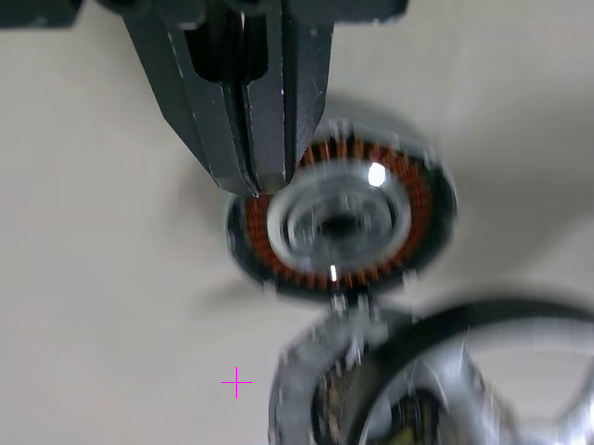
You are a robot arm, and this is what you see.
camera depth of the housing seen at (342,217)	15 centimetres
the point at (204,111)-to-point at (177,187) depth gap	10 centimetres
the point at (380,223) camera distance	15 centimetres
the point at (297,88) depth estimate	6 centimetres
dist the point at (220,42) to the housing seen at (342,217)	9 centimetres
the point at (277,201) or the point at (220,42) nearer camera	the point at (220,42)
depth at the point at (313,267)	16 centimetres
